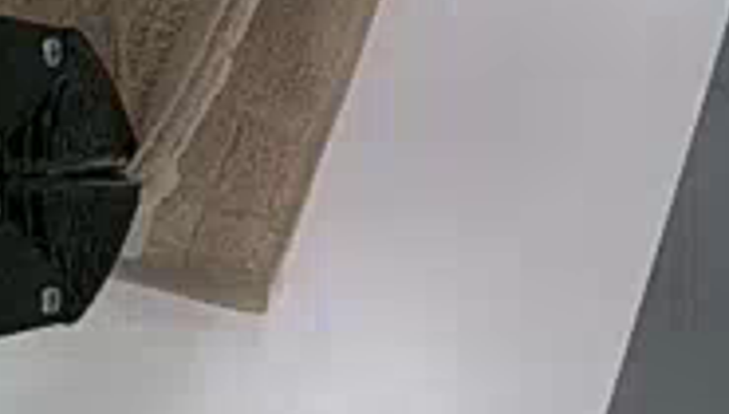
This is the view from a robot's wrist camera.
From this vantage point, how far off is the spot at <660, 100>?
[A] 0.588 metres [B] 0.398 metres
[B] 0.398 metres
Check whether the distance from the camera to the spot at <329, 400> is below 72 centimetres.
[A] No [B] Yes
[B] Yes
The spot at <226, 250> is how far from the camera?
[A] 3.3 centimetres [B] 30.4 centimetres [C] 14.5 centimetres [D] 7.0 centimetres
[B] 30.4 centimetres
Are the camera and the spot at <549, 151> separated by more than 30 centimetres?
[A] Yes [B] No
[A] Yes
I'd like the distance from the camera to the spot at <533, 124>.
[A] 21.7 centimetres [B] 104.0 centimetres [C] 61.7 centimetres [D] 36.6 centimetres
[D] 36.6 centimetres
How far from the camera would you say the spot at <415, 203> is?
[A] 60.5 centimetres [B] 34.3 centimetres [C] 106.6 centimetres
[B] 34.3 centimetres
